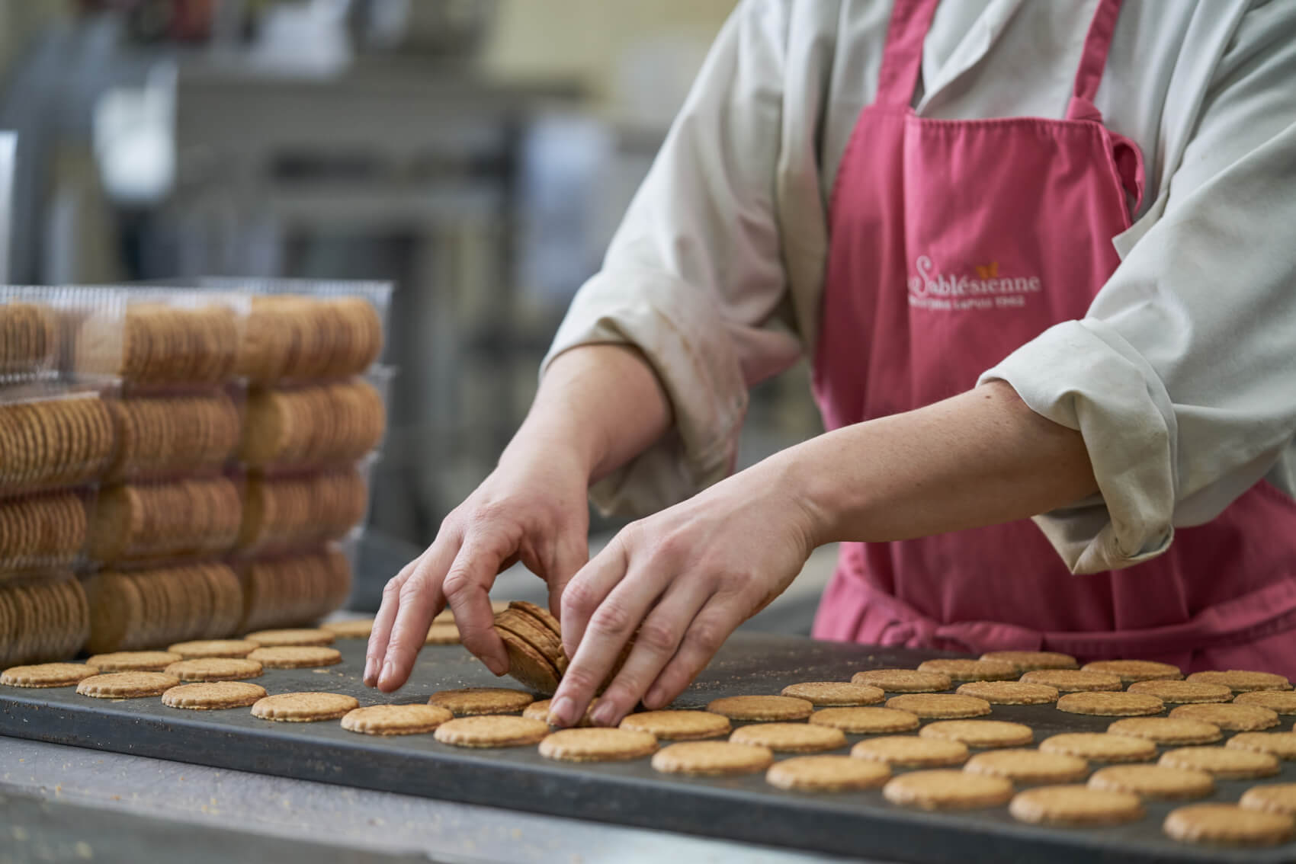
For the golden brown biscuit at (1075, 806) and the packaged cookie stack at (165, 465), whose distance to the camera is larger? Answer: packaged cookie stack
Now find how far the packaged cookie stack at (165, 465) is from the golden brown biscuit at (1075, 806). I need it in metres. Just the number. Answer: 0.646
What is the maximum extent of the golden brown biscuit at (1075, 806) in metres? Just the number. Answer: 0.060
